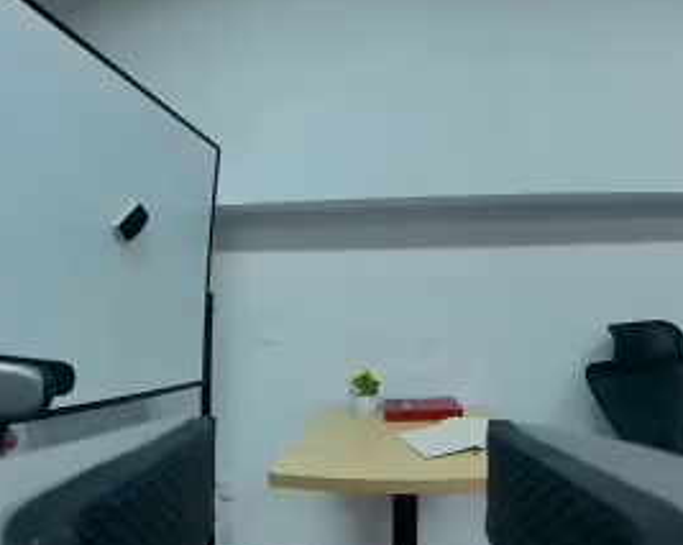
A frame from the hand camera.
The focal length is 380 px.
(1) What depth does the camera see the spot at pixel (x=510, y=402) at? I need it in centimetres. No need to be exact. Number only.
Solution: 131
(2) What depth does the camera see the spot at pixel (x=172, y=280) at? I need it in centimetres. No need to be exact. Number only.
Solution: 118
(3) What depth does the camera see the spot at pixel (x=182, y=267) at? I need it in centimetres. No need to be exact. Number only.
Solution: 124
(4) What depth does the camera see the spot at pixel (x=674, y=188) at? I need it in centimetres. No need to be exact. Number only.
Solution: 113
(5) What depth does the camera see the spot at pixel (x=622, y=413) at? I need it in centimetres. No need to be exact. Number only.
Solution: 103
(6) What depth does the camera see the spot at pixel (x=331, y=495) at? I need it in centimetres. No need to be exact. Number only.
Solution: 138
